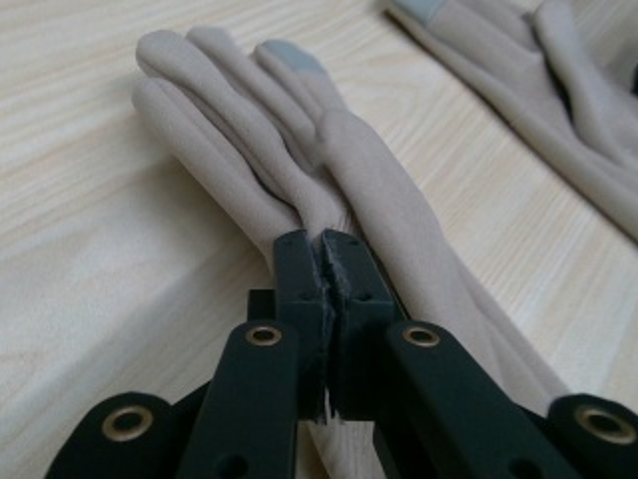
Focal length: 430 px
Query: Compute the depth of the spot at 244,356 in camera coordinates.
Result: 6.6 cm
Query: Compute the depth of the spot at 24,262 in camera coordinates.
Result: 11.6 cm
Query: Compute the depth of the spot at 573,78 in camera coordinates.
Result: 21.5 cm
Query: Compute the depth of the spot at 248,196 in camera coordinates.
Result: 11.9 cm
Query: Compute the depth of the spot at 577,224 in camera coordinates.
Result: 20.0 cm
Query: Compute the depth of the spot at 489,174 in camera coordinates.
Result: 19.6 cm
